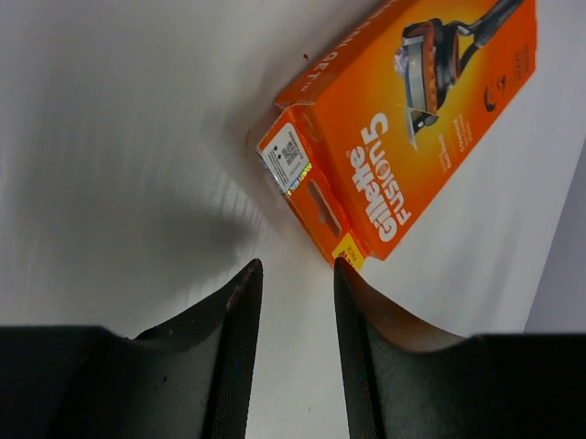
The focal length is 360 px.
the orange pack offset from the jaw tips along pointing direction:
0.055 metres
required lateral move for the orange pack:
Right
